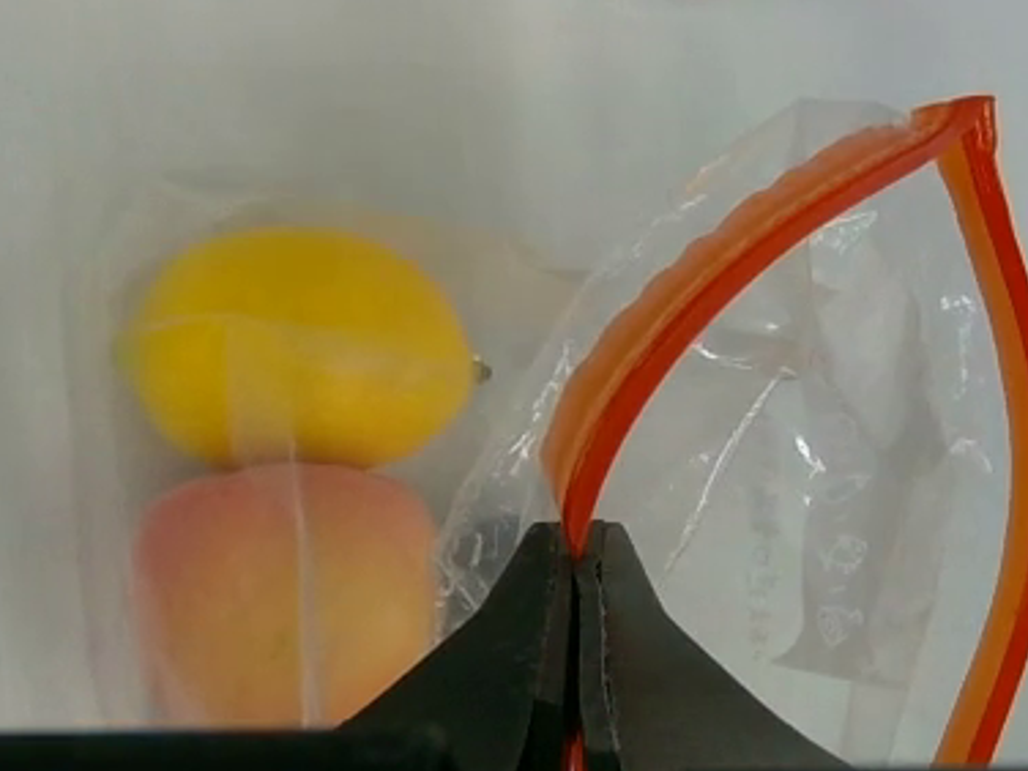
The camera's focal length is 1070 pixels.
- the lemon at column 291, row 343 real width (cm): 5.7
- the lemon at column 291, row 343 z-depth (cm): 25.6
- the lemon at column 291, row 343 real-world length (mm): 86
